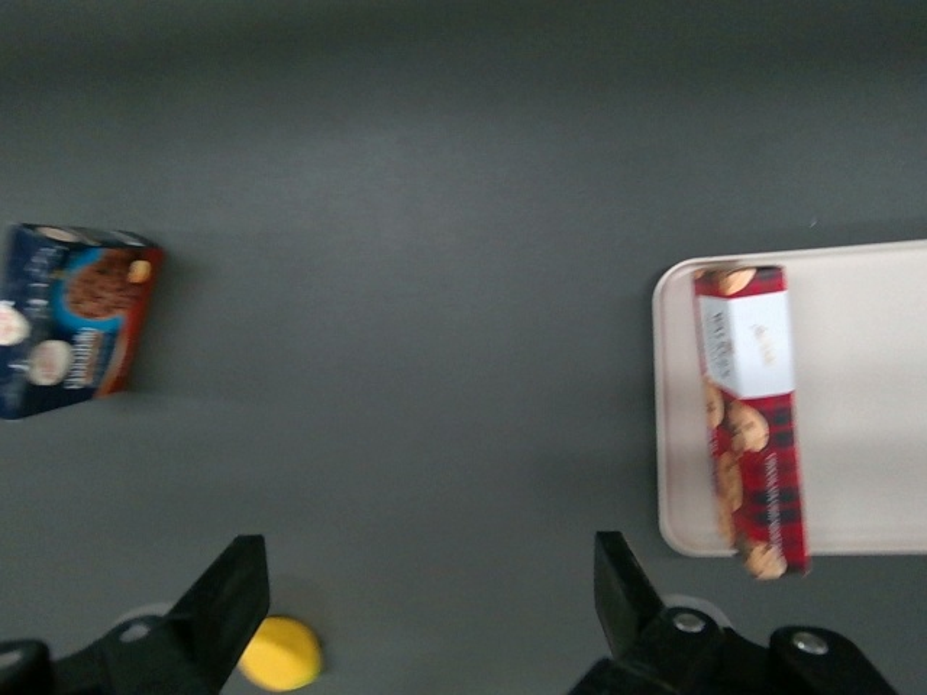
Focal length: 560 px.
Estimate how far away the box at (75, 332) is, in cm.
47.7
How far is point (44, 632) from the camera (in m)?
0.585
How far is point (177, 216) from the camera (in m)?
0.501
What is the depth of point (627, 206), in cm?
45.7
